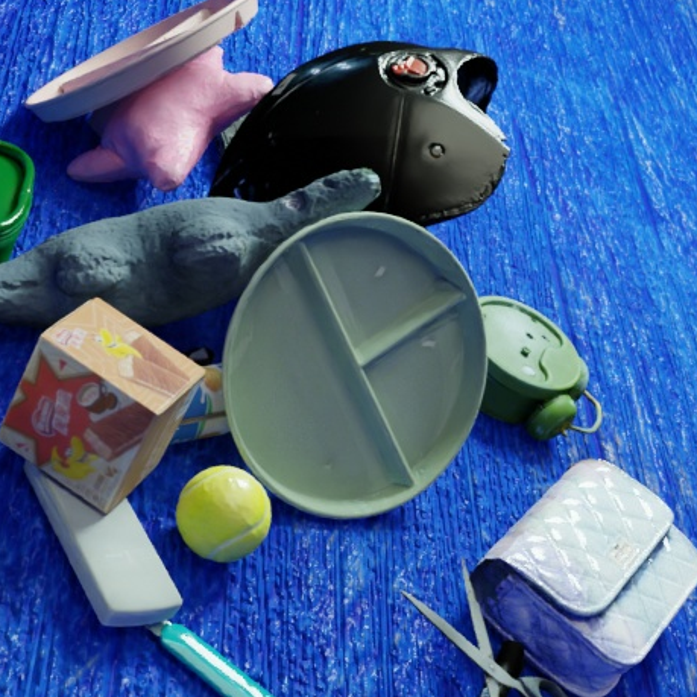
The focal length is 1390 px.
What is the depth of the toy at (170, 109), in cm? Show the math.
Edges: (219, 46), (90, 183)
Physical span: about 16.7 cm
Span in the image = sqrt((219 - 90)^2 + (183 - 46)^2) = 188 px
Depth = focal length * physical span / span in the image = 1390 * 16.7 / 188 = 123.5 cm
